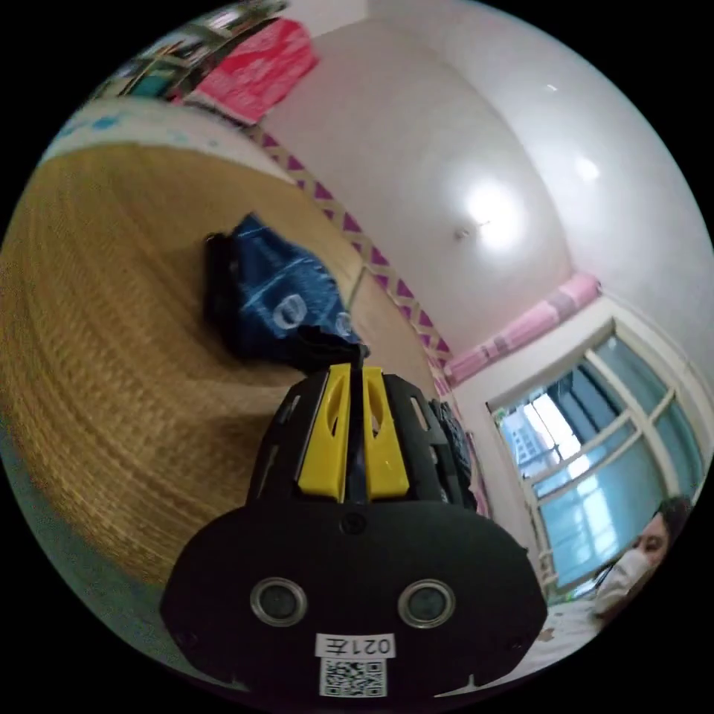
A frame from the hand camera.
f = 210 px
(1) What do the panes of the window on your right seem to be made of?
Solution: Glass
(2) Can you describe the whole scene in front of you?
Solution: A black gripper with yellow fingers is reaching over a woven mat, where a bundle of dark blue fabric lies near the fingertips. Behind it is a pale wall with a patterned border along its lower edge, and a window is on the right. Part of a person's face is visible near the lower right edge.
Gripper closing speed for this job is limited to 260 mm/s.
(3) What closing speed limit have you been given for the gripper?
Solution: The gripper's closing speed is limited to 260 mm/s.
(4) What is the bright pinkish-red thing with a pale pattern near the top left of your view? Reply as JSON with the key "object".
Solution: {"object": "patterned cloth"}
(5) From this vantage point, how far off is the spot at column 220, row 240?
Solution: About 0.31 m from the camera.
